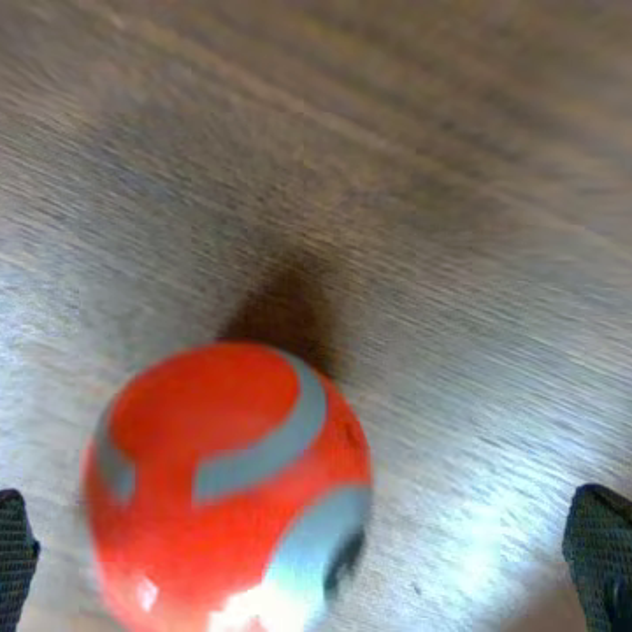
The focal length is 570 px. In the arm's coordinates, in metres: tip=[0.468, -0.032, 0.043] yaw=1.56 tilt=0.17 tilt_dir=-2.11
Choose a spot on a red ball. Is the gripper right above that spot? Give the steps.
Red ball: pixel (227, 457)
Going straight down, the gripper lands at: (299, 518)
Gap right in the picture ≈ -0.012 m
Gap up in the picture ≈ 0.011 m
Picture right, in the arm's axes = (cos(yaw), sin(yaw)) = (cos(1.56), sin(1.56)) = (0.011, 1.000)
Picture up, in the arm's axes = (-sin(yaw), cos(yaw)) = (-1.000, 0.011)
Move = gap right × picture right + gap up × picture up = -0.012 × (0.011, 1.000) + 0.011 × (-1.000, 0.011) = (-0.011, -0.012) m
New position = tip + move = (0.468, -0.032) + (-0.011, -0.012) = (0.457, -0.044) m
Length of the move = √((-0.011)² + (-0.012)²) = 0.016 m
Lined up (within 0.02 m)? 0.016 < 0.02, so yes
